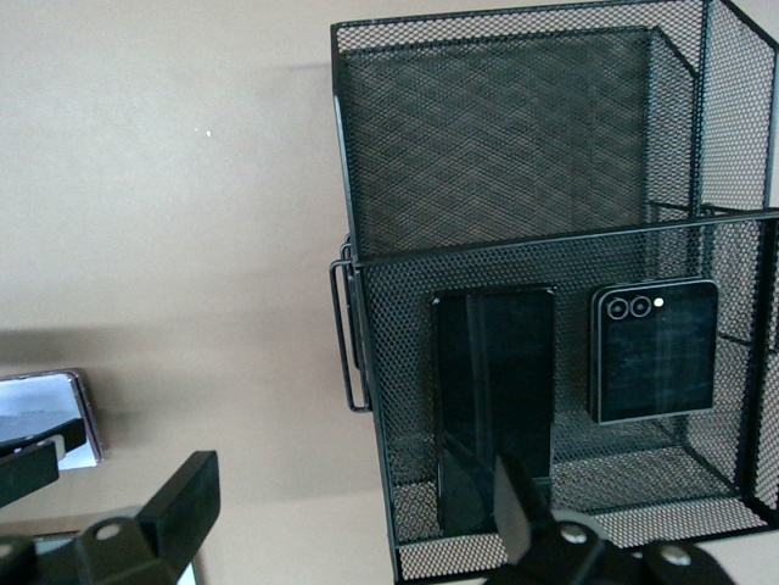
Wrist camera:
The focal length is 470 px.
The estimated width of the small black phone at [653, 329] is 7 centimetres.
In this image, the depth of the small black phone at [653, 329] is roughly 27 centimetres.
